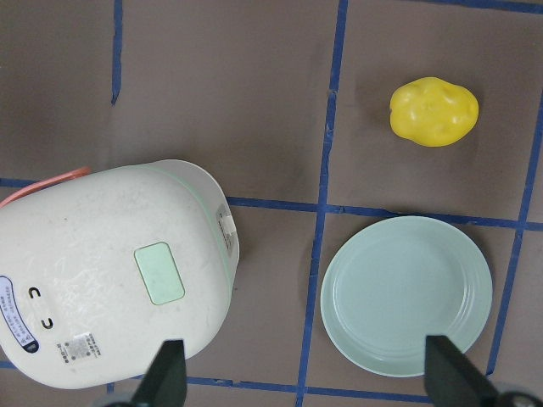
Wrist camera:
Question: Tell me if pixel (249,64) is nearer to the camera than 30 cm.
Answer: No.

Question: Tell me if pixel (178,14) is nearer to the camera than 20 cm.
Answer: No.

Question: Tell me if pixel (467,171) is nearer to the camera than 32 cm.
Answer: No.

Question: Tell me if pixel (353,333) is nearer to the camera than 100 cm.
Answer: Yes.

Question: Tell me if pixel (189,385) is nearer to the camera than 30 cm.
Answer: No.

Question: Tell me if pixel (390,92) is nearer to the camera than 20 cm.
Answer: No.

